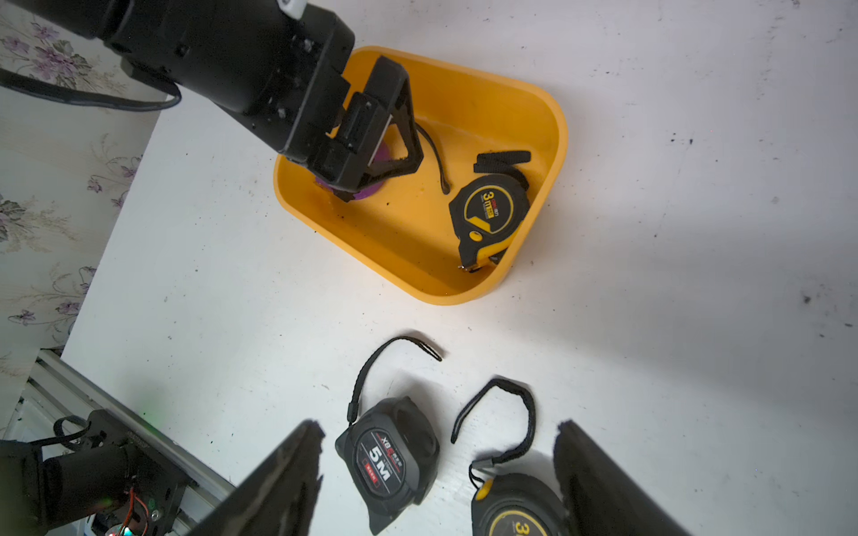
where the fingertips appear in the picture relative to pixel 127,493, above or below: above
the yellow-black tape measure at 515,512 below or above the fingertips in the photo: below
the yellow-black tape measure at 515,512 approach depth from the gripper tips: 4.0 cm
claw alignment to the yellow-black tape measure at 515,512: 5.0 cm to the right; 12.0 cm down
